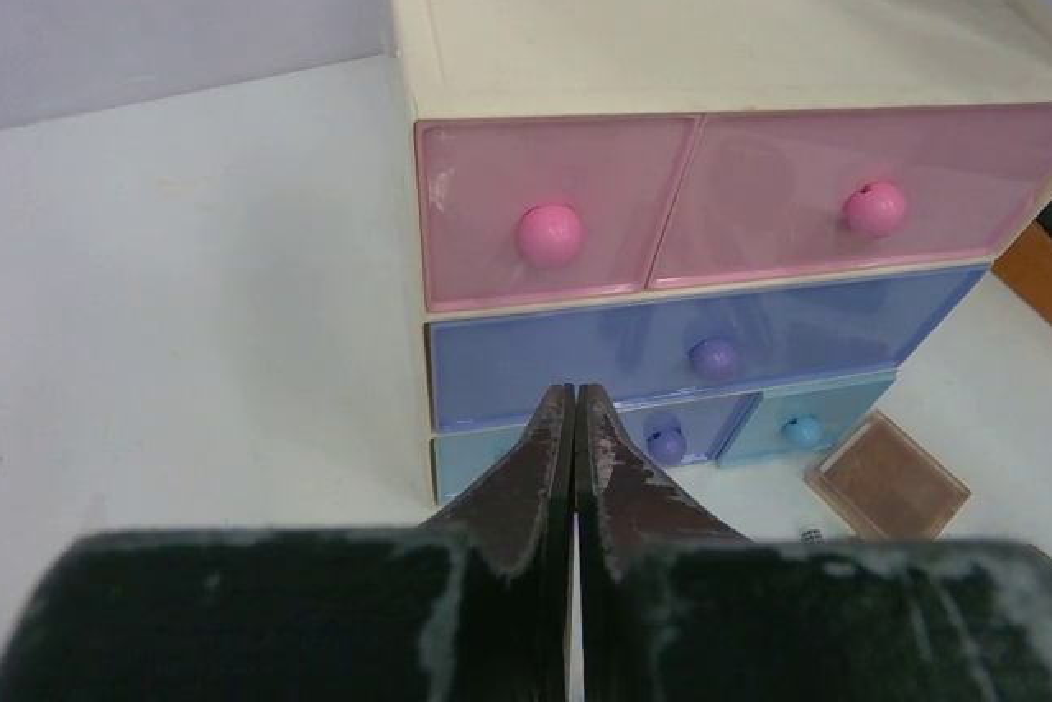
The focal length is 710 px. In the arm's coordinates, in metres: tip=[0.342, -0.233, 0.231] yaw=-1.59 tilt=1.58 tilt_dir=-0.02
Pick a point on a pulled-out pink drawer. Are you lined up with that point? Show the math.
Pulled-out pink drawer: pixel (848, 191)
Spot straight below the gripper: (521, 664)
Offset right in the image ≈ 0.091 m
Offset up in the image ≈ 0.096 m
Image right, in the arm's axes = (cos(yaw), sin(yaw)) = (cos(-1.59), sin(-1.59)) = (-0.019, -1.000)
Image up, in the arm's axes = (-sin(yaw), cos(yaw)) = (1.000, -0.019)
Move = offset right × image right + offset up × image up = 0.091 × (-0.019, -1.000) + 0.096 × (1.000, -0.019) = (0.094, -0.093) m
New position = tip + move = (0.342, -0.233) + (0.094, -0.093) = (0.436, -0.326) m
Length of the move = √(0.094² + (-0.093)²) = 0.132 m
Lined up (within 0.02 m)? 0.132 ≥ 0.02, so no
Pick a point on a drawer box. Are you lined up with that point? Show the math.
Drawer box: pixel (664, 349)
Spot straight below the gripper: (521, 664)
Offset right in the image ≈ 0.045 m
Offset up in the image ≈ 0.087 m
Image right, in the arm's axes = (cos(yaw), sin(yaw)) = (cos(-1.59), sin(-1.59)) = (-0.019, -1.000)
Image up, in the arm's axes = (-sin(yaw), cos(yaw)) = (1.000, -0.019)
Move = offset right × image right + offset up × image up = 0.045 × (-0.019, -1.000) + 0.087 × (1.000, -0.019) = (0.086, -0.047) m
New position = tip + move = (0.342, -0.233) + (0.086, -0.047) = (0.428, -0.280) m
Length of the move = √(0.086² + (-0.047)²) = 0.098 m
Lined up (within 0.02 m)? 0.098 ≥ 0.02, so no
